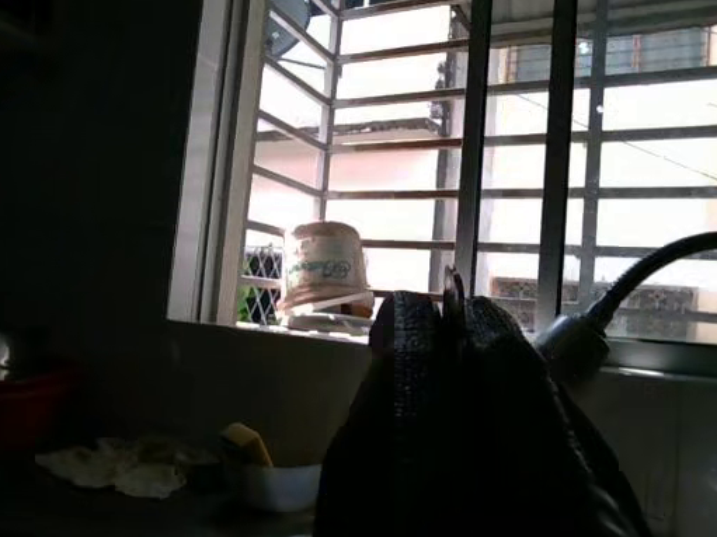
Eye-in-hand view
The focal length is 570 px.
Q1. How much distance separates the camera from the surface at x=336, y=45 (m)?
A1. 1.242

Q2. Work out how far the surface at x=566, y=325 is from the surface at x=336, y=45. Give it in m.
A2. 1.035

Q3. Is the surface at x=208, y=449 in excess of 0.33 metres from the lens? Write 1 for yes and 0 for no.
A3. 1

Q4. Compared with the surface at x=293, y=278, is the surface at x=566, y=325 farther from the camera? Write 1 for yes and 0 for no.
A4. 0

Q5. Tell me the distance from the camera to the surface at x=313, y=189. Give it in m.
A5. 1.175

